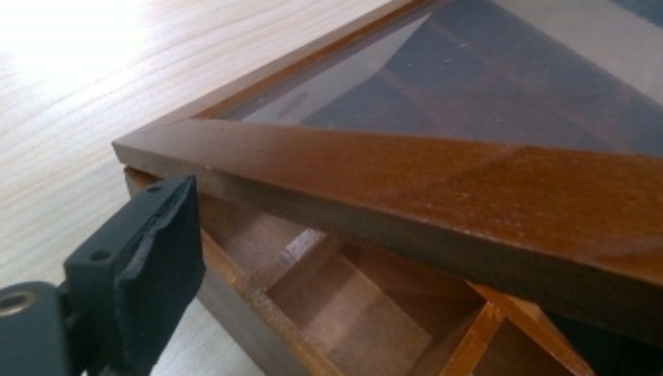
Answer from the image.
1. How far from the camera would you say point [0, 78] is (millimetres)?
221 millimetres
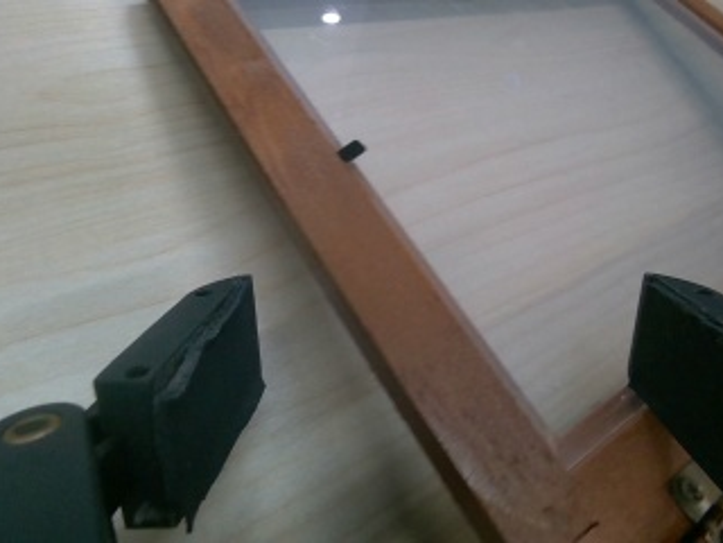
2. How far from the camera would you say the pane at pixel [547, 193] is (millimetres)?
174 millimetres
